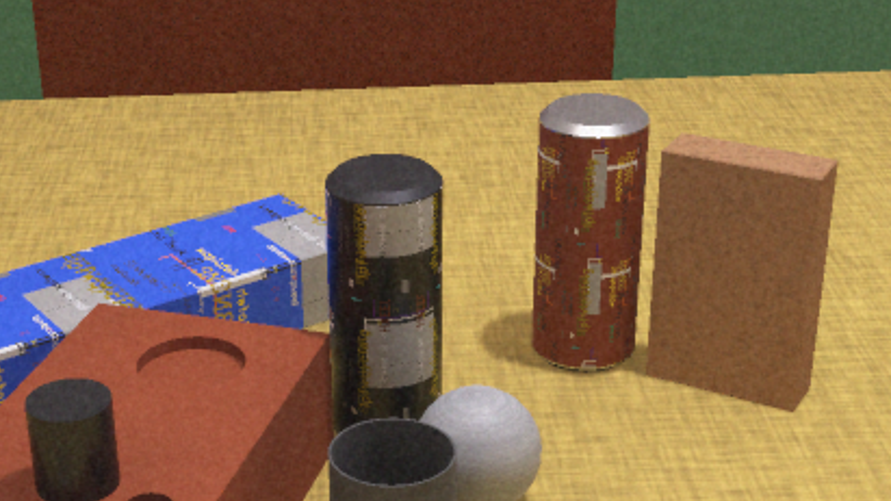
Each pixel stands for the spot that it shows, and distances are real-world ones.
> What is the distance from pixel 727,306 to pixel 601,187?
Roughly 84 mm.
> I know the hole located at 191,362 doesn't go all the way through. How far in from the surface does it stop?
Roughly 6 mm.
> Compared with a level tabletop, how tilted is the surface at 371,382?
Roughly 90 deg.
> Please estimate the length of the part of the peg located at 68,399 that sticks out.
Roughly 38 mm.
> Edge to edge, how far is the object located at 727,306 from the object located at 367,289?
Roughly 113 mm.
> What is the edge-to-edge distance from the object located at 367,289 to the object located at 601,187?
Roughly 73 mm.
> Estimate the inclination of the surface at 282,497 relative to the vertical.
Roughly 0 deg.
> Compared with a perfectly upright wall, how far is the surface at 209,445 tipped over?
Roughly 90 deg.
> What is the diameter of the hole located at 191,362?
Roughly 49 mm.
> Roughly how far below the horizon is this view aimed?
Roughly 25 deg.
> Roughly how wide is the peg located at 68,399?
Roughly 33 mm.
